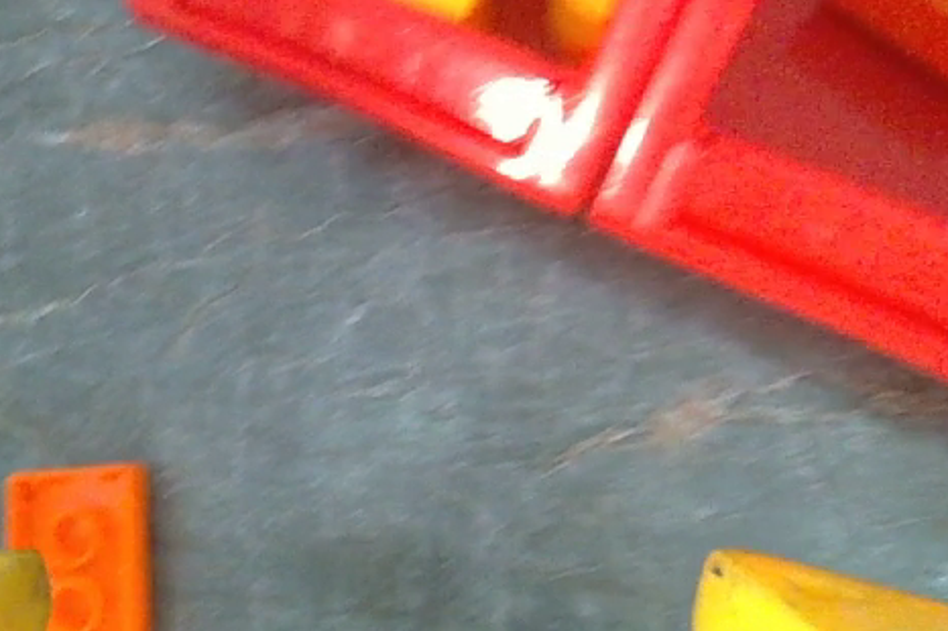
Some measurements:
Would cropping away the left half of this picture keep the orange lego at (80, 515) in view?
no
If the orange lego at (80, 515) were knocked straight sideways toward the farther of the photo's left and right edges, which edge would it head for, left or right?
right
